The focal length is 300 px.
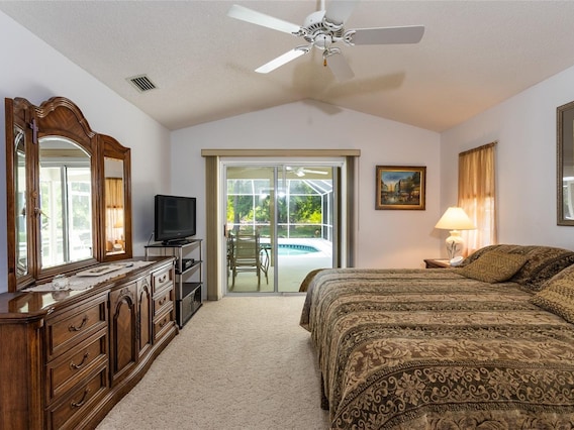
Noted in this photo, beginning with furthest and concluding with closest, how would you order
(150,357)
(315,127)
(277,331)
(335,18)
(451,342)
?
(315,127)
(277,331)
(150,357)
(335,18)
(451,342)

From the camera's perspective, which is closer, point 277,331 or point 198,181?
point 277,331

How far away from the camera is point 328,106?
439 cm

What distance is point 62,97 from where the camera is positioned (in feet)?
6.62

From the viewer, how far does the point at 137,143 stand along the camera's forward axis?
3.34m

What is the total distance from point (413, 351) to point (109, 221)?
2.56 meters

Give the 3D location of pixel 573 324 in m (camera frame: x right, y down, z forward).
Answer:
(1.42, 0.54, 1.46)

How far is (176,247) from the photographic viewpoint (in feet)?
10.9

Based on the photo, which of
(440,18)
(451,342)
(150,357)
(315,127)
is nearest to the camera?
(451,342)

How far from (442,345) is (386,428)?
0.40 m

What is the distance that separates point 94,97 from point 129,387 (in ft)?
7.75

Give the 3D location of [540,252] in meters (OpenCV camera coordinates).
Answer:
(1.98, 0.30, 2.31)

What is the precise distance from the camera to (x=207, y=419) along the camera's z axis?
189 cm

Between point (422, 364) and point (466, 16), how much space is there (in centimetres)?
224

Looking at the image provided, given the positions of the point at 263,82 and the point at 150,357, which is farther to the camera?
the point at 263,82

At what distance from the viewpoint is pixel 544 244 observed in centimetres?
260

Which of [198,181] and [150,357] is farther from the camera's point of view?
[198,181]

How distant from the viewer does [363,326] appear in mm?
1436

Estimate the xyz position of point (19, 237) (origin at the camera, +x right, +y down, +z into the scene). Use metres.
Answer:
(-1.52, 0.13, 1.71)

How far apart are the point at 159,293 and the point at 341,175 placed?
308 centimetres

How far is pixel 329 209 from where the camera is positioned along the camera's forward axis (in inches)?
188

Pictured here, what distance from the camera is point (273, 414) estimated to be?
193 centimetres

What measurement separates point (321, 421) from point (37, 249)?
2057 mm
